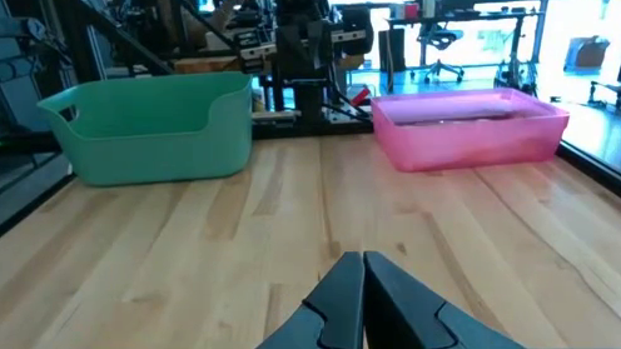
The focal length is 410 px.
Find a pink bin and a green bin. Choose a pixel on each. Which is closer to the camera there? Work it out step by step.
Pink bin: at (456, 129), depth ≈ 54.3 cm
Green bin: at (162, 120), depth ≈ 68.5 cm
Compare the depths: 54.3 < 68.5
Closer: pink bin
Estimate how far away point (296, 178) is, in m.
0.571
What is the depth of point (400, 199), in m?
0.501
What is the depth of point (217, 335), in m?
0.312
